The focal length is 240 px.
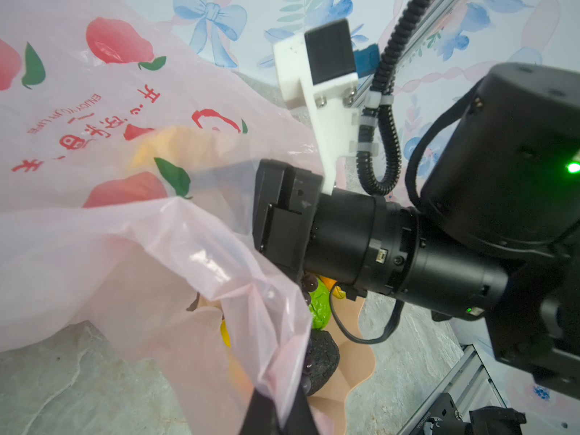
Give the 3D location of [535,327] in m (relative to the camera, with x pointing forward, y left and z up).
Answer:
(0.119, -0.117, -0.049)

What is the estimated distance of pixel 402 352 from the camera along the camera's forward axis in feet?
1.518

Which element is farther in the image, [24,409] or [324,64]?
[24,409]

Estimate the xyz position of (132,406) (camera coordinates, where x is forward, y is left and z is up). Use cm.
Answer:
(21.6, 14.6, -16.4)

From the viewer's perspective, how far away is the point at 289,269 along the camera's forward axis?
0.123m

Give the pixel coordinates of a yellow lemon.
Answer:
(172,147)

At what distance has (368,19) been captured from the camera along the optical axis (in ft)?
2.042

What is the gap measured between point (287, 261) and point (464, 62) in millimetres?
758

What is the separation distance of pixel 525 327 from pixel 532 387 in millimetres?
652

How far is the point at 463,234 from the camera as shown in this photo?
12.5 cm

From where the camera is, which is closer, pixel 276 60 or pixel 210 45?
pixel 276 60

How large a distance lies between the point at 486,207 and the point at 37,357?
0.335m

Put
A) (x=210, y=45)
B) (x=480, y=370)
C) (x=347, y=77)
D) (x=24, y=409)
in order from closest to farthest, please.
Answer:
(x=347, y=77), (x=24, y=409), (x=210, y=45), (x=480, y=370)

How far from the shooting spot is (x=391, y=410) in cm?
38.5

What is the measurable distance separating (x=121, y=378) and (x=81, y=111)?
0.219 m

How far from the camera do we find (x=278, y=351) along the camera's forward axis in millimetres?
81

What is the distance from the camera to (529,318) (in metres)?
0.122

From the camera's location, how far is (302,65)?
14.3cm
